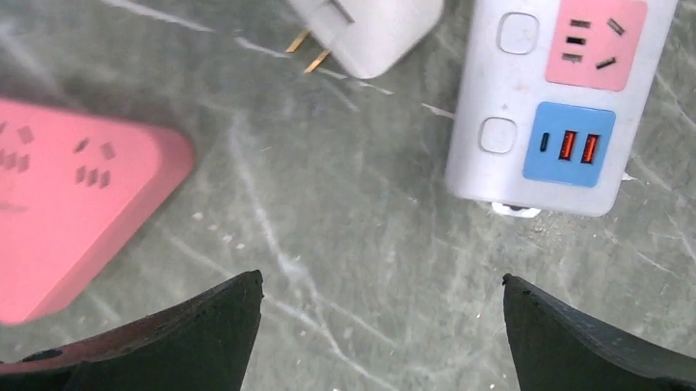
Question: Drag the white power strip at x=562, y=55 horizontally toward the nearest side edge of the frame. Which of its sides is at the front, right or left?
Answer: Right.

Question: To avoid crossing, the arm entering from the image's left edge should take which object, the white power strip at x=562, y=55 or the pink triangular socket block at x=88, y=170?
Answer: The pink triangular socket block.

